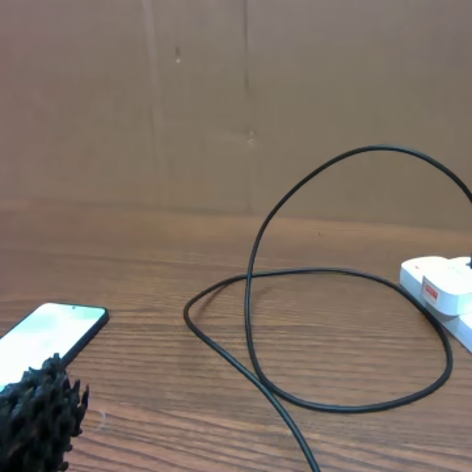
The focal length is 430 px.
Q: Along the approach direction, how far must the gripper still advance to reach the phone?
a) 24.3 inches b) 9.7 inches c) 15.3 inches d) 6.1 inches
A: b
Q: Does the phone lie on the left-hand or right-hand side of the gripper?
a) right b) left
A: b
